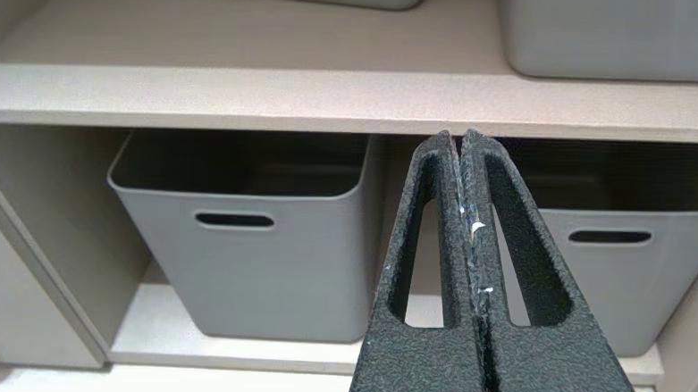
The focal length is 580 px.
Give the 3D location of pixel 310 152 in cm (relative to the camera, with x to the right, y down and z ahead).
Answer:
(-5.8, -6.8, 89.7)

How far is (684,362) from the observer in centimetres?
67.6

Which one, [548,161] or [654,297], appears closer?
[654,297]

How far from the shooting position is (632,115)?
446 millimetres

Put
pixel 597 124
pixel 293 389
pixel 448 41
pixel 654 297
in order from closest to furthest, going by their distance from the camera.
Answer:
pixel 597 124 < pixel 448 41 < pixel 654 297 < pixel 293 389

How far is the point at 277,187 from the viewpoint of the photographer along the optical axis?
0.87 m

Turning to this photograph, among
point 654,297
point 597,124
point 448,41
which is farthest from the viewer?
point 654,297

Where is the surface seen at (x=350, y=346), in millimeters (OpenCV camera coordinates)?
(4, 200, 785)

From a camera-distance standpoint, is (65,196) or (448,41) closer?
(448,41)

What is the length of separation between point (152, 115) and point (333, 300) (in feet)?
1.04

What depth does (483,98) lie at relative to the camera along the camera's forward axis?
473mm

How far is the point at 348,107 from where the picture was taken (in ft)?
1.57

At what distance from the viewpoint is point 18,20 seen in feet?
1.93

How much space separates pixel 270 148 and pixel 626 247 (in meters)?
0.54

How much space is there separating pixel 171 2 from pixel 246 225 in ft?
0.80

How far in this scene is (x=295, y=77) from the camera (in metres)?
0.51

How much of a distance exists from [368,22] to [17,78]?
1.045 feet

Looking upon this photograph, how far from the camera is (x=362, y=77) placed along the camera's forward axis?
1.658 ft

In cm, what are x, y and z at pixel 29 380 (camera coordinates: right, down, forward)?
(-42.0, 24.4, 81.8)

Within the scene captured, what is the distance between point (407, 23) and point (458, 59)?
3.00 inches

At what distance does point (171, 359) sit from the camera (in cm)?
80.1

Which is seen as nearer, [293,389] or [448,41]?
[448,41]

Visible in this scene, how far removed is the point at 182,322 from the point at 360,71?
0.48 meters
